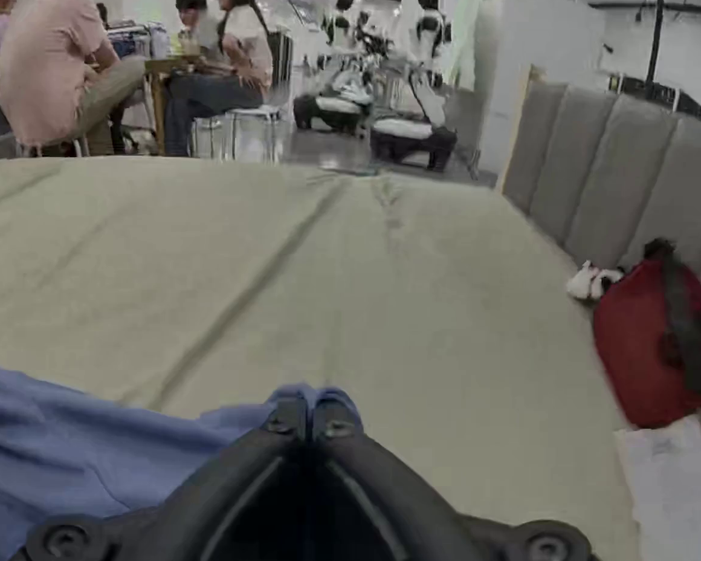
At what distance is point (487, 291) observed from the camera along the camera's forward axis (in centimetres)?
49.6

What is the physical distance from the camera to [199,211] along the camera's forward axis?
1.832 ft

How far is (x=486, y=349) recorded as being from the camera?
39.5cm

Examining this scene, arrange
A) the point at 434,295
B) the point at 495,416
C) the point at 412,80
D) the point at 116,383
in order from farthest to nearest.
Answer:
the point at 412,80 → the point at 434,295 → the point at 495,416 → the point at 116,383

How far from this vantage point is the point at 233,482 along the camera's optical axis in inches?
2.70

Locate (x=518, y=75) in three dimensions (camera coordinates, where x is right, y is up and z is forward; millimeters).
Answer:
(1413, 1622, 2271)

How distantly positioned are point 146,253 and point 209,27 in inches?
87.94

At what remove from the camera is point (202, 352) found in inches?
12.67

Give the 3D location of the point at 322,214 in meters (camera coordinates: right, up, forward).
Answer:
(-0.051, 0.120, 0.619)

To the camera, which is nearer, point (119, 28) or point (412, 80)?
point (119, 28)

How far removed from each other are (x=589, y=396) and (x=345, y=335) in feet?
1.025

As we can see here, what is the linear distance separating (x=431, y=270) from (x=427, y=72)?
254.3 cm

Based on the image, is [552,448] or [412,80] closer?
[552,448]

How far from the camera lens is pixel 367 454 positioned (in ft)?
0.268

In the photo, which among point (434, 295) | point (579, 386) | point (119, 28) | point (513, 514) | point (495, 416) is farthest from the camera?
point (119, 28)

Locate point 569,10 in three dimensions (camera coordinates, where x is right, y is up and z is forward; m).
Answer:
(1.861, 2.103, 1.840)

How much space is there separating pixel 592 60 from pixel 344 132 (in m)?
2.533

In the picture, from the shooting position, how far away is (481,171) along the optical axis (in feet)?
9.097

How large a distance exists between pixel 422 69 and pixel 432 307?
251.8 centimetres

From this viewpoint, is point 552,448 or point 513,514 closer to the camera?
point 513,514

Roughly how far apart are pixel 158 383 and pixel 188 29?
2478mm

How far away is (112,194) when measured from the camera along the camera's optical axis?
0.567 m

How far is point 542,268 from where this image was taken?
581mm
